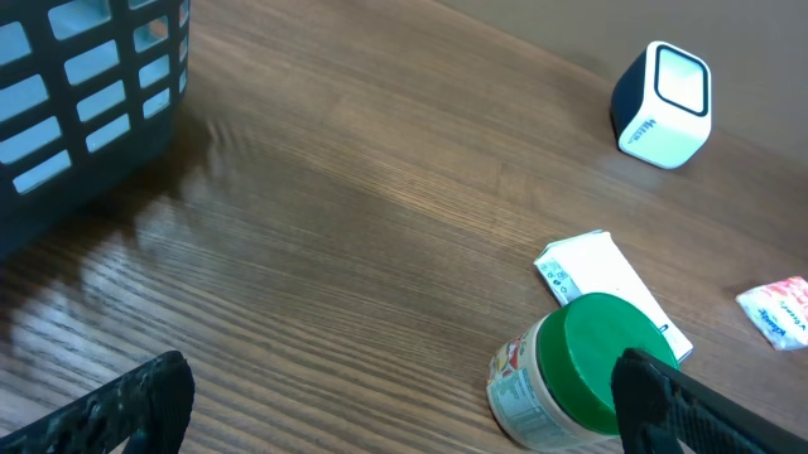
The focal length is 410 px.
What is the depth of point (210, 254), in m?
0.25
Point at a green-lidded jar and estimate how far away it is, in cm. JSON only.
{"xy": [551, 402], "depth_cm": 19.7}
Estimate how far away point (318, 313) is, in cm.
24.8
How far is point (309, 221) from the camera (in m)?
0.28
